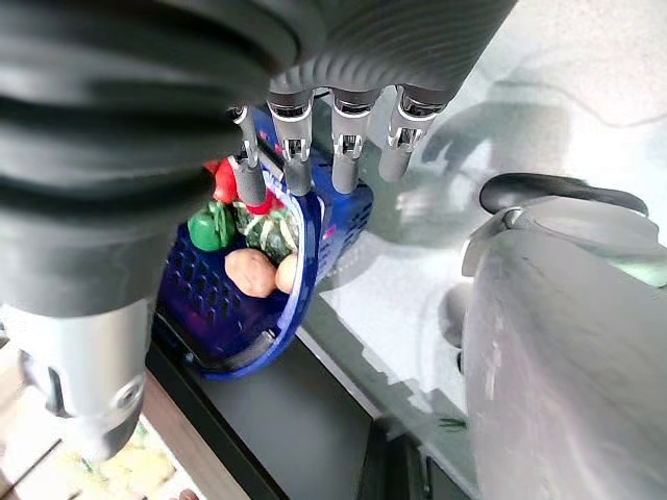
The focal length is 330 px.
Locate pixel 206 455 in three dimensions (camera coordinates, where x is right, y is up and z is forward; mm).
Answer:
(-119, -205, 365)

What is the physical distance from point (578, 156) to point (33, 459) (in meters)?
0.908

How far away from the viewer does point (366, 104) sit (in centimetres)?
12.9

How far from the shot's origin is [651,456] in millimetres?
85

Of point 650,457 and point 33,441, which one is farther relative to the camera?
point 33,441

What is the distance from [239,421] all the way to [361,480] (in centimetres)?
27.5

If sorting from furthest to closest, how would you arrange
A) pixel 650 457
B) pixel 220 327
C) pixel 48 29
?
pixel 220 327
pixel 650 457
pixel 48 29

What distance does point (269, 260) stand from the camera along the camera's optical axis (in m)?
0.539

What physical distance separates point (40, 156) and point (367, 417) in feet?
2.656

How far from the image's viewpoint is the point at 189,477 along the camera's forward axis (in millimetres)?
338

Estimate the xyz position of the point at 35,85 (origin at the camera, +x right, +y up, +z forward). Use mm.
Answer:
(-31, 20, 37)

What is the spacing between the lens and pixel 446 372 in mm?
688

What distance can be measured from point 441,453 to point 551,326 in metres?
0.750

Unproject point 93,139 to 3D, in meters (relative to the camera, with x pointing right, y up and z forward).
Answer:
(-0.027, 0.015, 0.040)

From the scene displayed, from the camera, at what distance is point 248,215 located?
1.799 feet

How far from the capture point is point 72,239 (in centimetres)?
4.2

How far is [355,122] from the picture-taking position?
0.141m

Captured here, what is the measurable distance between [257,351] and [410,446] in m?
0.508

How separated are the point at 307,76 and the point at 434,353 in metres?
0.692

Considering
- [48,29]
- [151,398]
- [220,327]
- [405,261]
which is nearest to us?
[48,29]

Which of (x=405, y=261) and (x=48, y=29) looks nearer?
(x=48, y=29)

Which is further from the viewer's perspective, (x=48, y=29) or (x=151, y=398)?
(x=151, y=398)

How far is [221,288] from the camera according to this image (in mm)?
537
